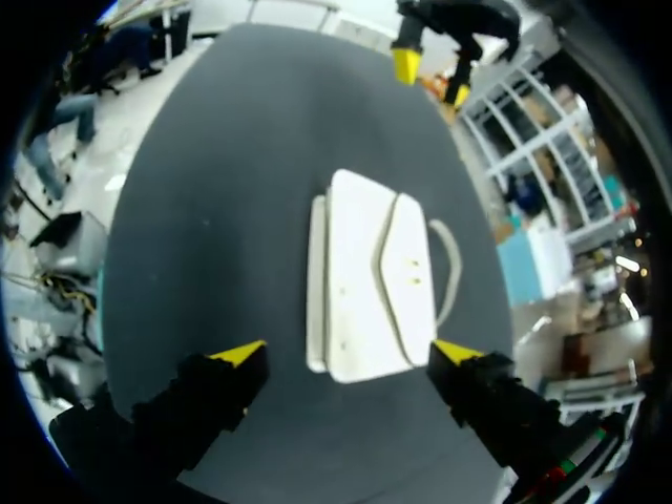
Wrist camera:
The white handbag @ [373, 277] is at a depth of 0.203 meters.
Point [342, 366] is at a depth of 0.163 meters.
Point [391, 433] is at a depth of 0.220 meters.
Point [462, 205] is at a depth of 0.422 meters.
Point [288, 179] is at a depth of 0.261 meters.
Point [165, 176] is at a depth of 0.189 meters.
